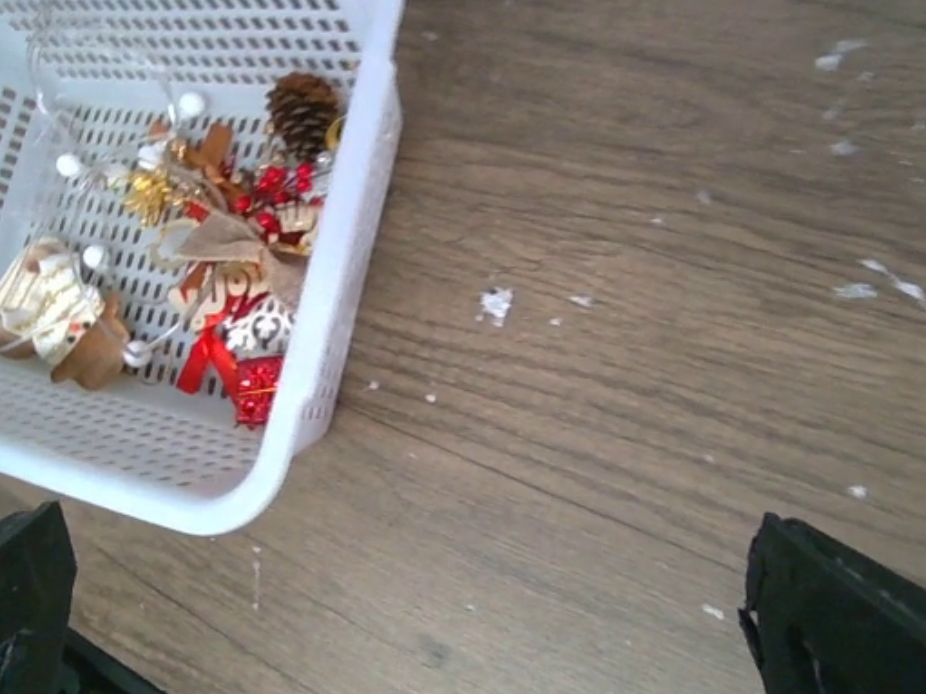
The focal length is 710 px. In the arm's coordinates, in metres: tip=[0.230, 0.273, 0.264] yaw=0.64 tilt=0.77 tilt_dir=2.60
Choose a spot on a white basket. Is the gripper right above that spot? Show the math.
White basket: pixel (236, 11)
Spot straight below the gripper: (624, 518)
Error right in the image ~ -0.173 m
Error up in the image ~ 0.255 m
Image right, in the arm's axes = (cos(yaw), sin(yaw)) = (cos(0.64), sin(0.64)) = (0.802, 0.597)
Image up, in the arm's axes = (-sin(yaw), cos(yaw)) = (-0.597, 0.802)
Move = error right * image right + error up * image up = -0.173 * (0.802, 0.597) + 0.255 * (-0.597, 0.802) = (-0.291, 0.101) m
Target = tip + move = (0.230, 0.273) + (-0.291, 0.101) = (-0.061, 0.374) m
Length of the move = sqrt((-0.291)**2 + 0.101**2) = 0.308 m
Lined up (within 0.02 m)? 0.308 >= 0.02, so no
